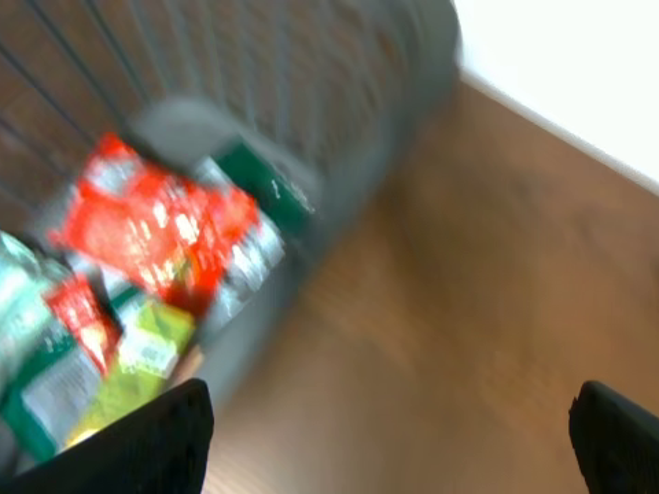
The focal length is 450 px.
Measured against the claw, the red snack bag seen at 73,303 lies left.
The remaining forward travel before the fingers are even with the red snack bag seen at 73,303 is 9.2 in.
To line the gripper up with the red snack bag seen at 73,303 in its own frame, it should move 10.2 in to the left and 5.1 in down.
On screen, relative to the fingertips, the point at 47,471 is lower.
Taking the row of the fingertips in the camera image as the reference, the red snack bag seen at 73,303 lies above it.
